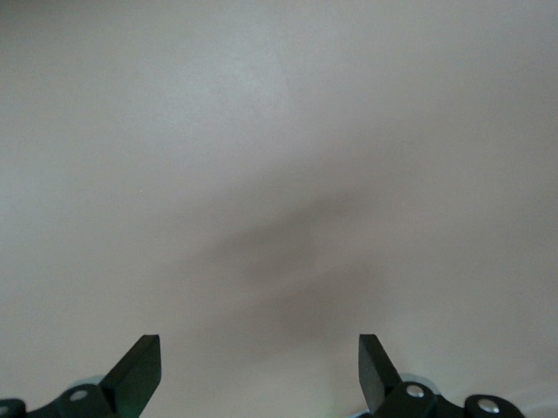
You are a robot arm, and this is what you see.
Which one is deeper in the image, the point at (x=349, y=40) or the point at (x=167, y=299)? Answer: point at (x=167, y=299)
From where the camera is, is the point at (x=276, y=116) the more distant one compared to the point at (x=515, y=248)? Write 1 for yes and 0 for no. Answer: 0
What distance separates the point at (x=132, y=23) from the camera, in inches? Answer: 18.1
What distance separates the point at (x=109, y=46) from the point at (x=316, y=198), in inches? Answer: 14.5
